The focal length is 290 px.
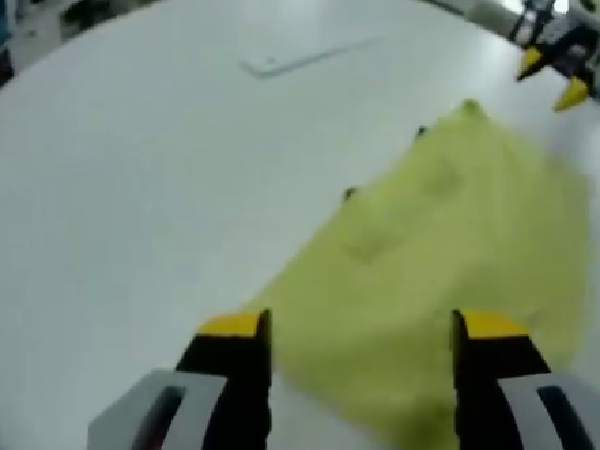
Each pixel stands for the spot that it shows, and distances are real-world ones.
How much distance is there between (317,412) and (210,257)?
0.119 m

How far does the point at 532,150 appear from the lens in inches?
10.20

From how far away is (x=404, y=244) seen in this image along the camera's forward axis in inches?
7.59

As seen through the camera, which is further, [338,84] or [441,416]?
[338,84]

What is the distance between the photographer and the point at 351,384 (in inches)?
5.59

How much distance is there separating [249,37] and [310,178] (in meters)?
0.313

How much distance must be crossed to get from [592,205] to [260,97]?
0.433m

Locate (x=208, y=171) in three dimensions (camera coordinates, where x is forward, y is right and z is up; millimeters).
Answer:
(232, -77, 42)

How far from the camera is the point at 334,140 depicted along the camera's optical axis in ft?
0.845

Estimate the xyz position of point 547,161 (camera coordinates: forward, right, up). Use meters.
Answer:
(0.254, 0.303, 0.072)

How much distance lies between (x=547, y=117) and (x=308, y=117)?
16.07 inches

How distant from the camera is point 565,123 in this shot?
324mm

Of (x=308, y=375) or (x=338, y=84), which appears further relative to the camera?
(x=338, y=84)

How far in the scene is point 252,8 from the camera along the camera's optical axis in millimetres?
477

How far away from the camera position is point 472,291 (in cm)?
17.1

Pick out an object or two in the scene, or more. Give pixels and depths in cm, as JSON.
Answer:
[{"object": "yellow garment", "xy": [457, 248], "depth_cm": 19.0}, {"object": "table", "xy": [117, 144], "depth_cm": 24.8}]

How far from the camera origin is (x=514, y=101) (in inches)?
13.31
